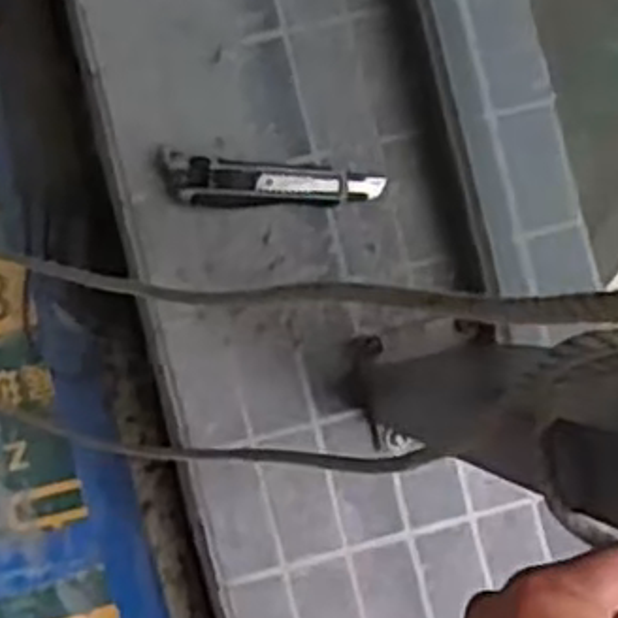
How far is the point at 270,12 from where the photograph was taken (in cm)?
86.5

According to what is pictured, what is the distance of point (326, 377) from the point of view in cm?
87.2

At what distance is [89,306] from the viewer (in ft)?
3.27

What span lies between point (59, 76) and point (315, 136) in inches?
10.76

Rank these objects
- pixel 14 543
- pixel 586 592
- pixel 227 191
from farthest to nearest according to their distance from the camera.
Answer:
pixel 14 543 > pixel 227 191 > pixel 586 592

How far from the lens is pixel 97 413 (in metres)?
1.02

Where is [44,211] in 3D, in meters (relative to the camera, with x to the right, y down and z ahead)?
(-0.228, -0.084, 0.980)

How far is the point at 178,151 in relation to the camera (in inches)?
33.08

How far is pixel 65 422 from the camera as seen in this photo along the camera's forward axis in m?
1.00

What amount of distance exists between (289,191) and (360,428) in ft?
0.61

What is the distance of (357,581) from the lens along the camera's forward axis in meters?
0.88

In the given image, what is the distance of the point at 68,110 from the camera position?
99.6 centimetres

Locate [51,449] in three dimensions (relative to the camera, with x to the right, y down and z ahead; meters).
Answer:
(-0.223, 0.122, 0.992)

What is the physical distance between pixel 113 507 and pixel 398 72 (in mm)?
443

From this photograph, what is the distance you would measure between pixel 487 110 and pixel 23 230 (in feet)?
1.32

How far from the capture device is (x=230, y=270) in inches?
34.15

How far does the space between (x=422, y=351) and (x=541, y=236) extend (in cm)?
12.7

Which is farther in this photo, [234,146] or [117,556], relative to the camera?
[117,556]

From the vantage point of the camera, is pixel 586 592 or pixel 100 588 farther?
pixel 100 588

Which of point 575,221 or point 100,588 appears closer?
point 575,221

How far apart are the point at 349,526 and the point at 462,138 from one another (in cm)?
30.5

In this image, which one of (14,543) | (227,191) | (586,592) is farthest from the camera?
(14,543)

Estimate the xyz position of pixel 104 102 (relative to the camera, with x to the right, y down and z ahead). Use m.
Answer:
(-0.154, -0.155, 0.855)
